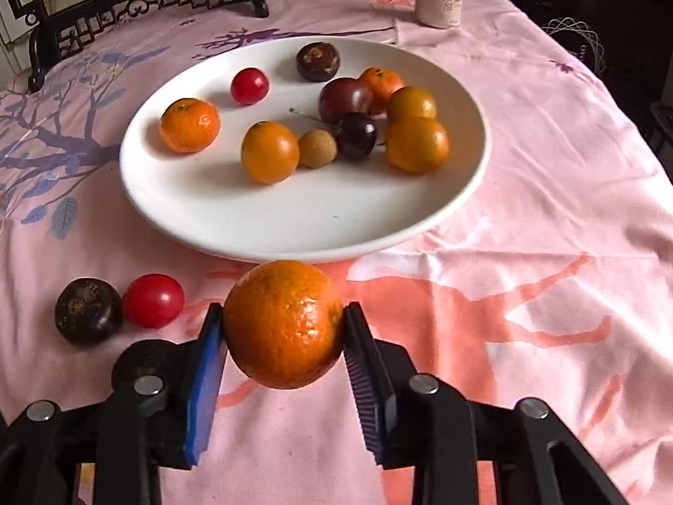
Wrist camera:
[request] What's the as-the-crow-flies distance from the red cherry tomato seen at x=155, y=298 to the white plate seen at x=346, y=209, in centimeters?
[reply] 11.9 cm
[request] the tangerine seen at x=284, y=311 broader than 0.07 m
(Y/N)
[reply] N
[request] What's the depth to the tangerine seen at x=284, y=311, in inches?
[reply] 4.0 in
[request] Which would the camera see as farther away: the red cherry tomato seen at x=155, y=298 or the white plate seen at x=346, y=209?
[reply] the white plate
